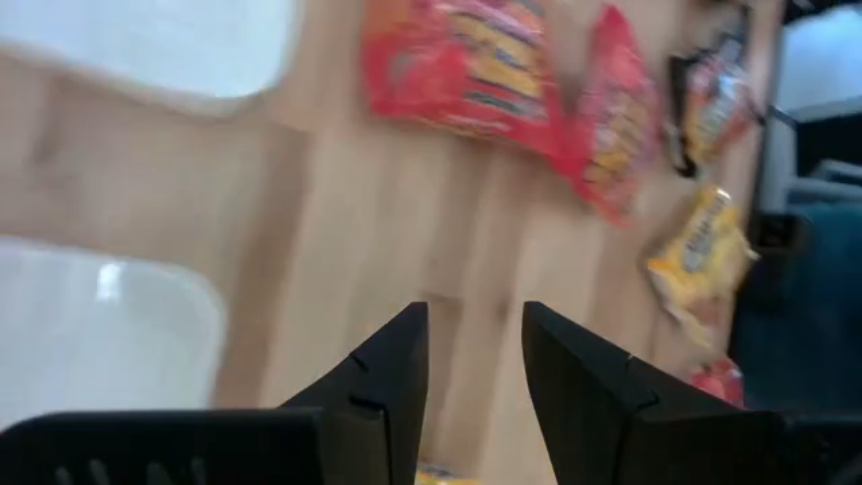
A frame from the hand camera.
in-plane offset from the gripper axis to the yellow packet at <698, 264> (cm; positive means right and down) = 23, 10
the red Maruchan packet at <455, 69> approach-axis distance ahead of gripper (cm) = 19
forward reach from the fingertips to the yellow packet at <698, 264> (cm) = 28
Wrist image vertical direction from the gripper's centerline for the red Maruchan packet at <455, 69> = up
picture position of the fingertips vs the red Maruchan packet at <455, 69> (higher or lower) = lower
